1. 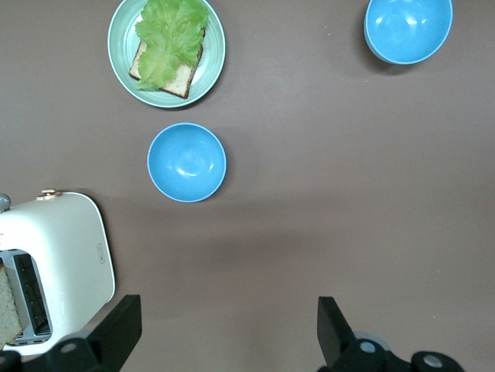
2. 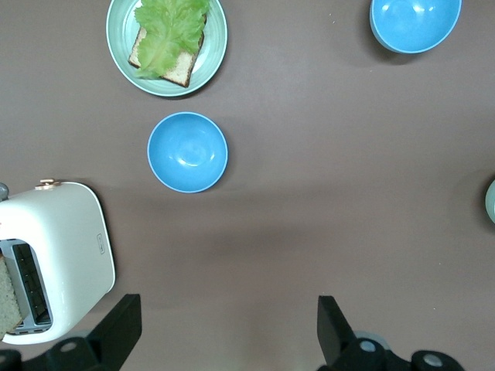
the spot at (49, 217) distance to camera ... 43.1cm
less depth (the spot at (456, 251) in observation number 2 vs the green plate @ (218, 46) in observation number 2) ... the green plate @ (218, 46) in observation number 2
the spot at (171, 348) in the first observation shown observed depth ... 63.1cm
